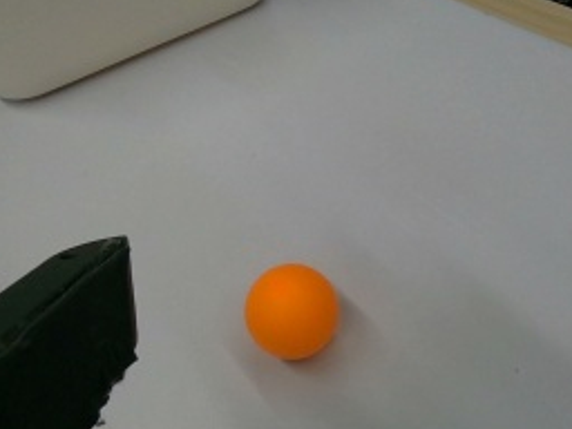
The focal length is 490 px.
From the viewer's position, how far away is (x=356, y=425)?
19.7cm

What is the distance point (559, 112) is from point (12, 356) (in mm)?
335

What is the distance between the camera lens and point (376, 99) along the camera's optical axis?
1.085 feet

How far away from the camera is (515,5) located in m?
0.434

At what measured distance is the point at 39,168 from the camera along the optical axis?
1.036ft

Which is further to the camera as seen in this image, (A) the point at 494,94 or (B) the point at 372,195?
(A) the point at 494,94

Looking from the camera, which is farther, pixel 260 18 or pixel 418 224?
pixel 260 18

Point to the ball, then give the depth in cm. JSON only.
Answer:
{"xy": [291, 313], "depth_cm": 19.6}

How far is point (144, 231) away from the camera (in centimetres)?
27.4

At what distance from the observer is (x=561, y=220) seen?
0.250 meters

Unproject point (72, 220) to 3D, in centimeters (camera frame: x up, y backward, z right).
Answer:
(-0.3, -28.4, -12.0)

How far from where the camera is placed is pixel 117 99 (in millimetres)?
357

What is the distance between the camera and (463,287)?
0.759 ft

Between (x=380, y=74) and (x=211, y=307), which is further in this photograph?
(x=380, y=74)

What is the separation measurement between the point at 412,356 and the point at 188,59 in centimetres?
28.3

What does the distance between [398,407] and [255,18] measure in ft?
1.103

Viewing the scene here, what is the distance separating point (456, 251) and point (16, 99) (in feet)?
1.030

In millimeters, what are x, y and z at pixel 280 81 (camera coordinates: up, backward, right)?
(96, -354, -3)
